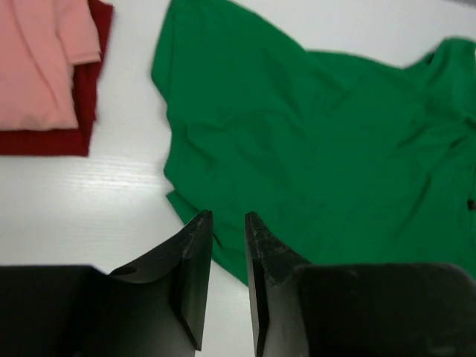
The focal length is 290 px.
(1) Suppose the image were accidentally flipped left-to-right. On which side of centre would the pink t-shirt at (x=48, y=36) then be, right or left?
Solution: right
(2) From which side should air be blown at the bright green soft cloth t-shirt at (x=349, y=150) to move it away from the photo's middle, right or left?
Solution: left
